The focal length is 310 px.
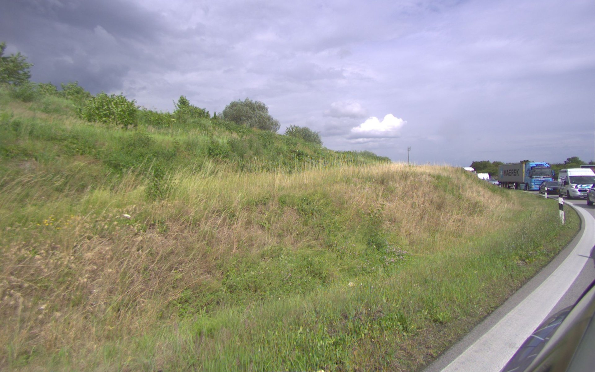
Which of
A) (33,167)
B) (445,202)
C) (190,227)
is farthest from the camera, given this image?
(445,202)

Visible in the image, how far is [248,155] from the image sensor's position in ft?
50.7

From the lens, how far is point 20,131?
9.98m

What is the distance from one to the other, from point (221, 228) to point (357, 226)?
4.05 meters

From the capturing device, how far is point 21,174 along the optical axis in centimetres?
824

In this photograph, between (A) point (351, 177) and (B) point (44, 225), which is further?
(A) point (351, 177)

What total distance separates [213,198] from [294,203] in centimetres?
208

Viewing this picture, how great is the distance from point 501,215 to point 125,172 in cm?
1706

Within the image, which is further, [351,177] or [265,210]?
[351,177]

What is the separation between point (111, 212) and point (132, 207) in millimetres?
405

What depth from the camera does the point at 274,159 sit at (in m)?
17.6

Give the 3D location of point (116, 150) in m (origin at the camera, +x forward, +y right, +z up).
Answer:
(11.05, -6.37, 1.10)

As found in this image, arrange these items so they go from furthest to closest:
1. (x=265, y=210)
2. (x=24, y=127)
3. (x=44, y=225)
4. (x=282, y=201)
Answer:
(x=24, y=127)
(x=282, y=201)
(x=265, y=210)
(x=44, y=225)

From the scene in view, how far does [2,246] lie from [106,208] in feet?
6.18

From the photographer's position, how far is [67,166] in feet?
30.3

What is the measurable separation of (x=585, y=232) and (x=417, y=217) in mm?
4741

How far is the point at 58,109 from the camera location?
53.3 ft

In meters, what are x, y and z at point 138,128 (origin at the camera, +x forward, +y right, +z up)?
(13.96, -7.06, 2.37)

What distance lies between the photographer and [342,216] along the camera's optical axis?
8267 mm

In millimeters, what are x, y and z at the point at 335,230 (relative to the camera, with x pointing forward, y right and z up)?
(7598, 1040, -1136)

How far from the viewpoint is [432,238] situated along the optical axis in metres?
9.39

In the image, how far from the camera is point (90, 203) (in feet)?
20.7
